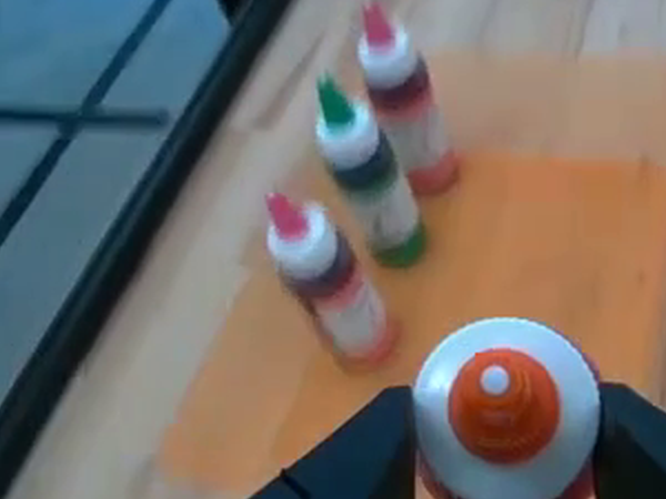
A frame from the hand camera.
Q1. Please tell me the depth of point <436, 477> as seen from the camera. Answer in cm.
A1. About 9.8 cm.

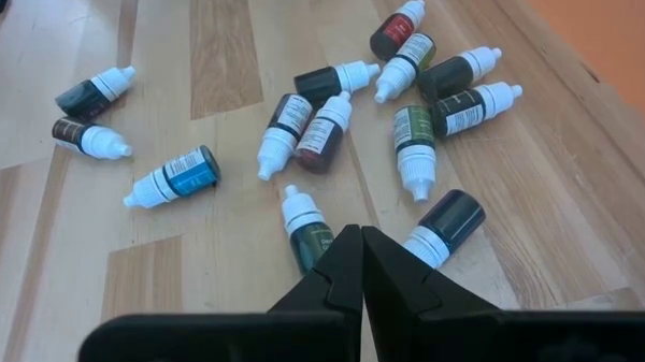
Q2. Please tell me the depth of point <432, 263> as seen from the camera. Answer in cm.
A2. About 13.8 cm.

